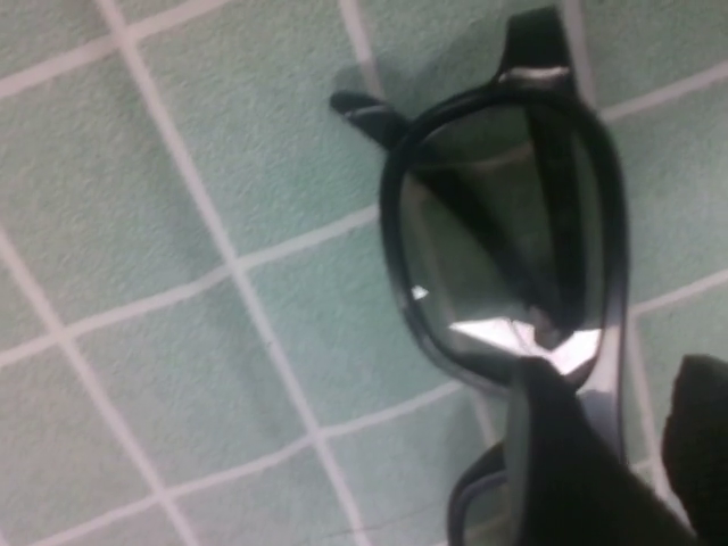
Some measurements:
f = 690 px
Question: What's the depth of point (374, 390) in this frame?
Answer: About 0.166 meters from the camera.

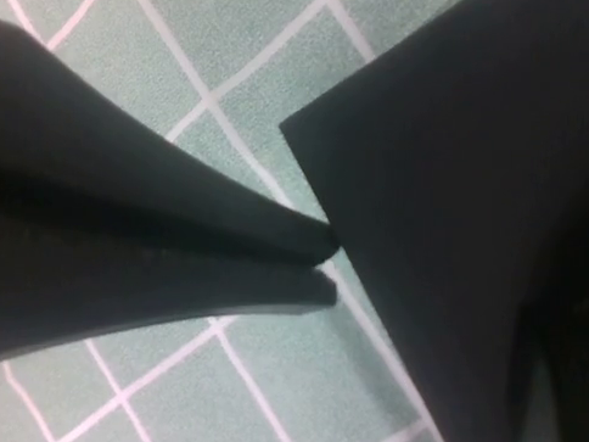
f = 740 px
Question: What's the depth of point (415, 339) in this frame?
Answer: About 0.139 meters from the camera.

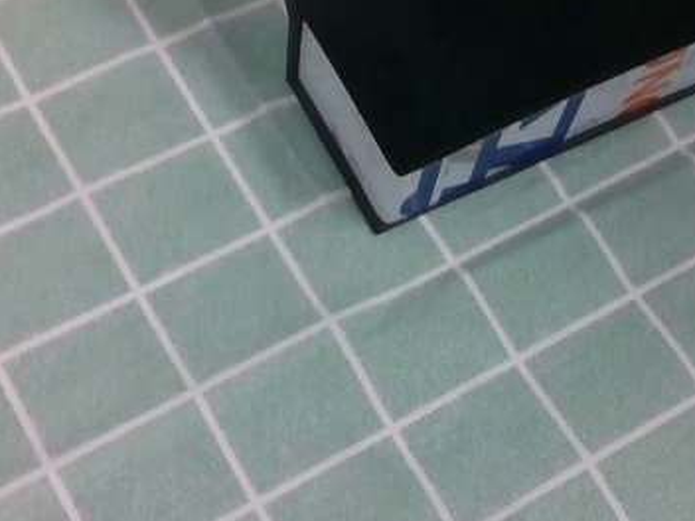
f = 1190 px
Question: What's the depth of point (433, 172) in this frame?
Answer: About 0.360 meters from the camera.

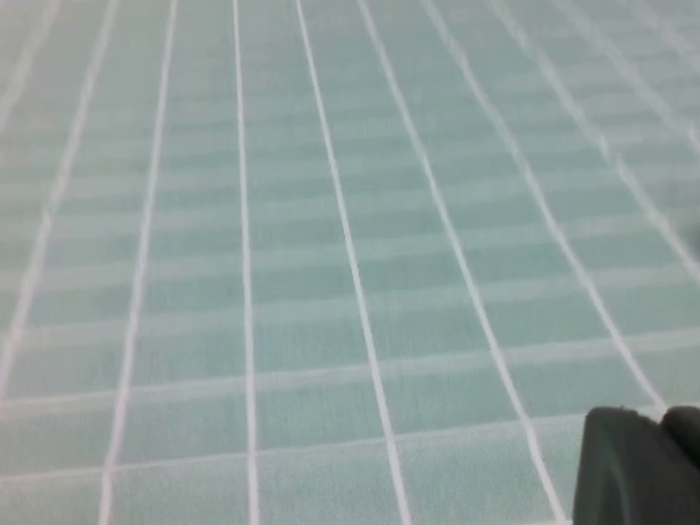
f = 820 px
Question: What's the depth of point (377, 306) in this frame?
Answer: About 0.331 meters from the camera.

